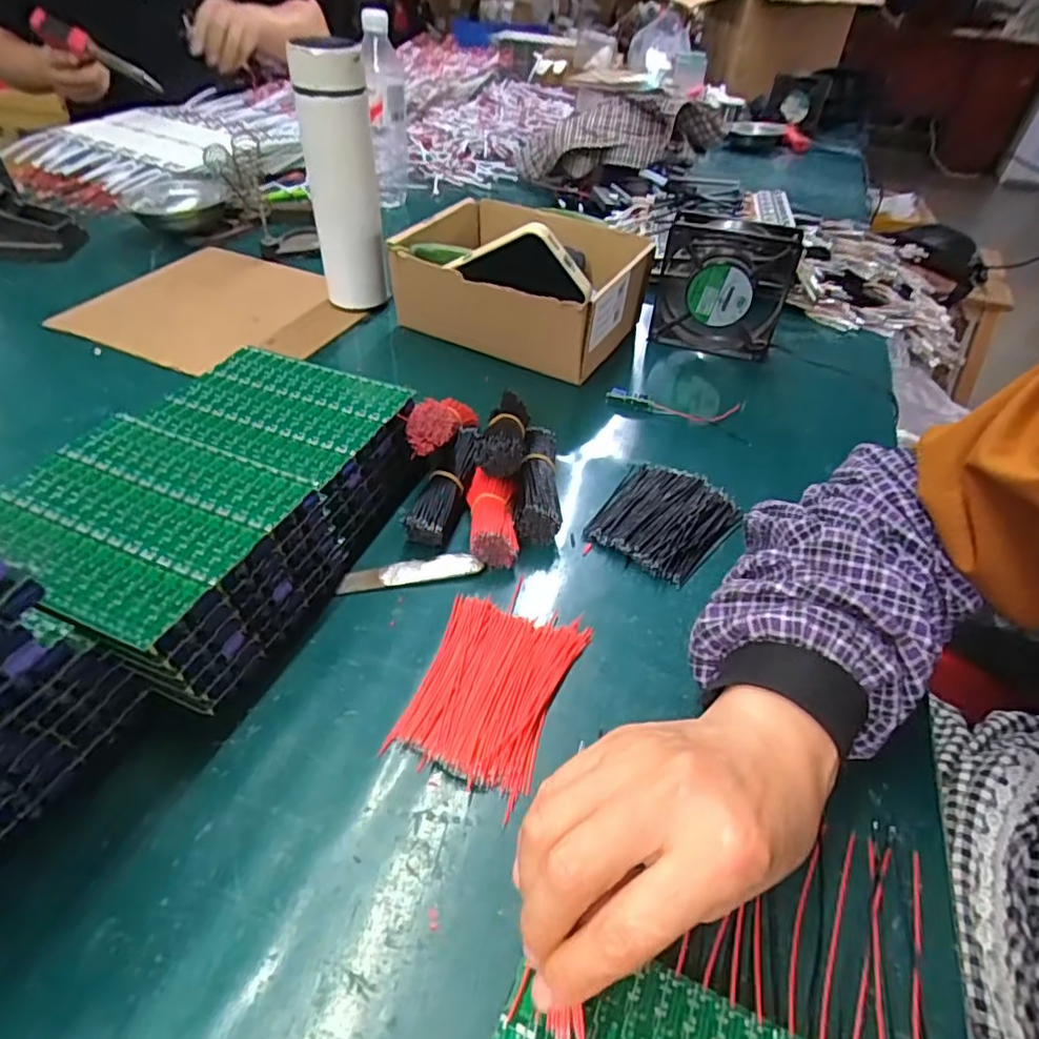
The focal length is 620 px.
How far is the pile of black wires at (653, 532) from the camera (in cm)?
45.0
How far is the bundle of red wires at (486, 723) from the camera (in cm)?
34.5
